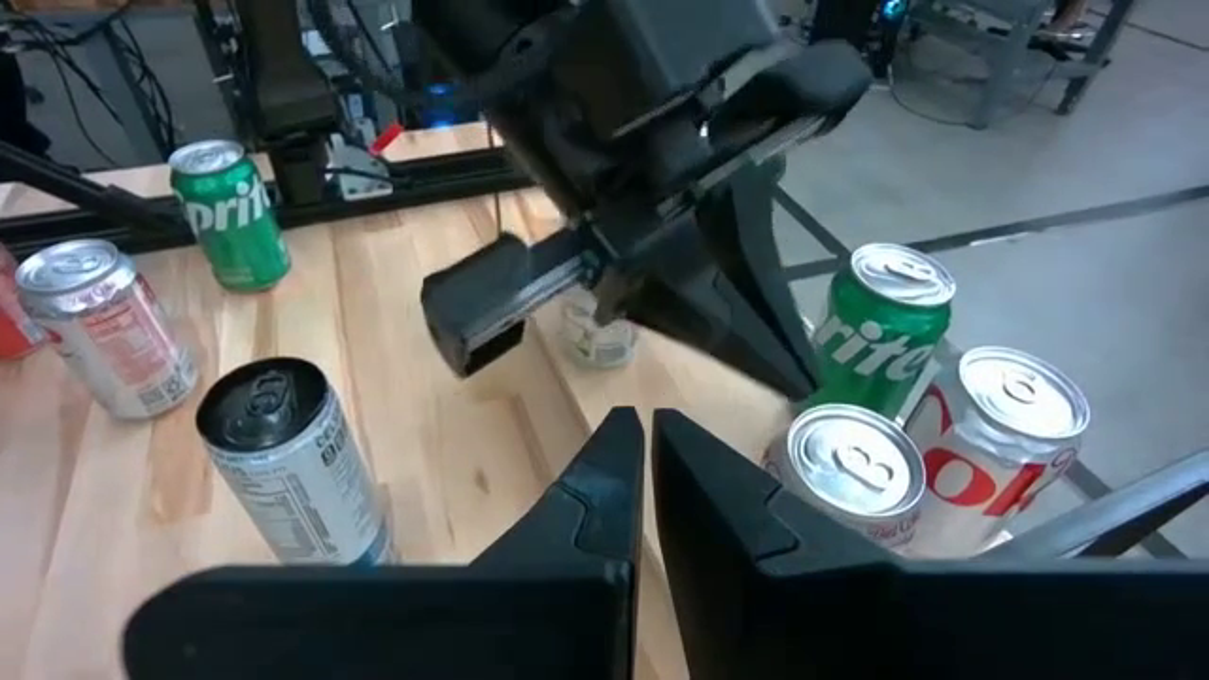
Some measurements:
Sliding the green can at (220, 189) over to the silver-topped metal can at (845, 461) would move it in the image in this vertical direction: down.
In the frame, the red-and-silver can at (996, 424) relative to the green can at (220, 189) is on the right.
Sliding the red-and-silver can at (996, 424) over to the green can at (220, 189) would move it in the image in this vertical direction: up.
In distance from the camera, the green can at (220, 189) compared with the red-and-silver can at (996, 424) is farther.
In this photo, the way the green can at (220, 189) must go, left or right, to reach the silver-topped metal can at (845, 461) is right.
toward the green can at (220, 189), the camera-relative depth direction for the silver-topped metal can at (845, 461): farther
